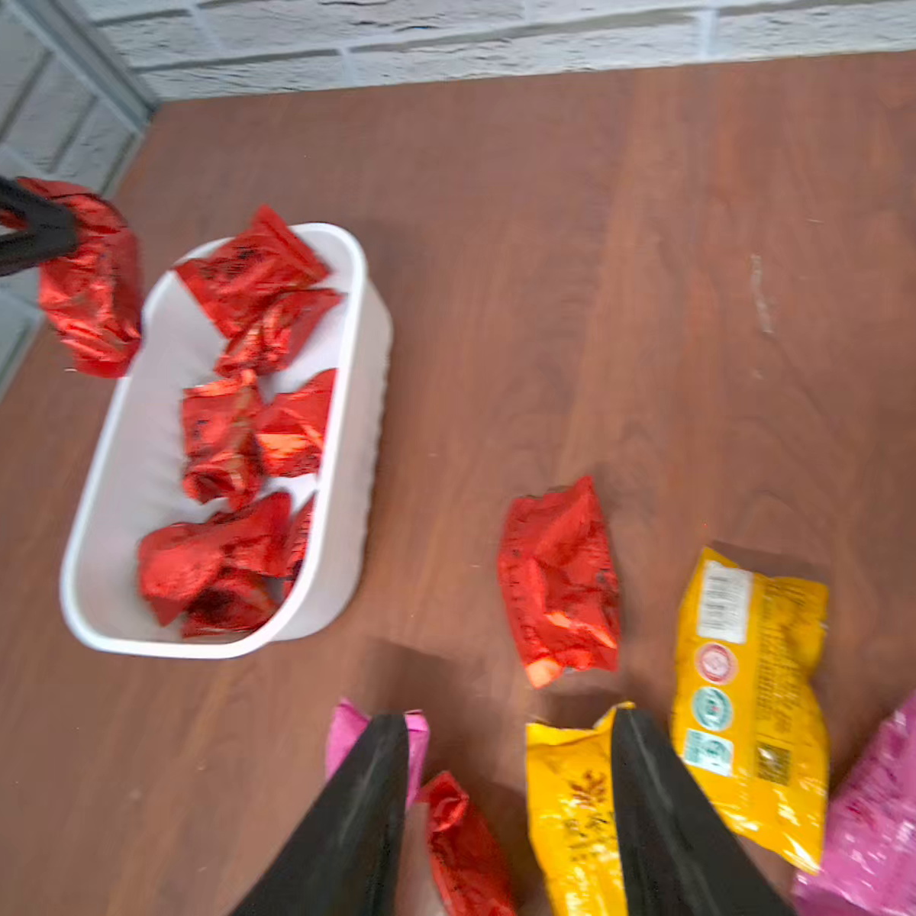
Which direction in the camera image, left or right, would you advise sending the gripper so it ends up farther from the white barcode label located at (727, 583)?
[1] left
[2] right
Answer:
1
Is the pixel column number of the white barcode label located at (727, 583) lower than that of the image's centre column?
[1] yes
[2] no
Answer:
2
